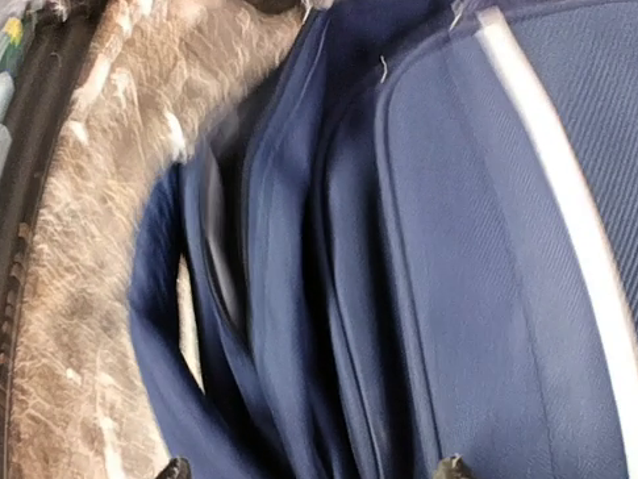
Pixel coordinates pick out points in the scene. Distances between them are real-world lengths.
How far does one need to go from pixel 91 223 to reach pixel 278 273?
0.458 feet

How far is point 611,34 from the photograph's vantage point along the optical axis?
0.426ft

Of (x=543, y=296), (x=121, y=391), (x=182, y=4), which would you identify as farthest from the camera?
(x=182, y=4)

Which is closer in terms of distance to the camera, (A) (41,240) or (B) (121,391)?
(B) (121,391)

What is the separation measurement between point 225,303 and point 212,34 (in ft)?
0.60

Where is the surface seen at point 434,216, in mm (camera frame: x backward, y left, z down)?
(-129, -34, -7)

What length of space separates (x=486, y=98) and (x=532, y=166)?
0.03 meters

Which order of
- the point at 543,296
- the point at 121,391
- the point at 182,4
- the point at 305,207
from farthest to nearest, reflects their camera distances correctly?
the point at 182,4, the point at 121,391, the point at 305,207, the point at 543,296

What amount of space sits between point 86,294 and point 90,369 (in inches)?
1.49

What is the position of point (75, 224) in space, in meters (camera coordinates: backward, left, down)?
(-0.218, 0.131, -0.009)

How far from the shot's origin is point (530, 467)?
0.10 meters

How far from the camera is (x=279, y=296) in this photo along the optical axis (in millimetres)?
129

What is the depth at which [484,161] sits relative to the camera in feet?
0.43

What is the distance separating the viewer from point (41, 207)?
22.7 cm

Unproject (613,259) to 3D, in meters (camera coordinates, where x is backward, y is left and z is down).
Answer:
(-0.109, -0.083, 0.005)

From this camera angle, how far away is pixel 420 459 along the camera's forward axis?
0.11m

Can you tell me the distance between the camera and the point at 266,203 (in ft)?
0.44

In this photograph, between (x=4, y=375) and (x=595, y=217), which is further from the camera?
(x=4, y=375)

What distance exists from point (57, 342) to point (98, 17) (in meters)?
0.23

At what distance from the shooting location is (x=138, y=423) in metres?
0.18

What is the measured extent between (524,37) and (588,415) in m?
0.12

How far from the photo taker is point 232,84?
0.23 metres

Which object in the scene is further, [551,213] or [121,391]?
[121,391]
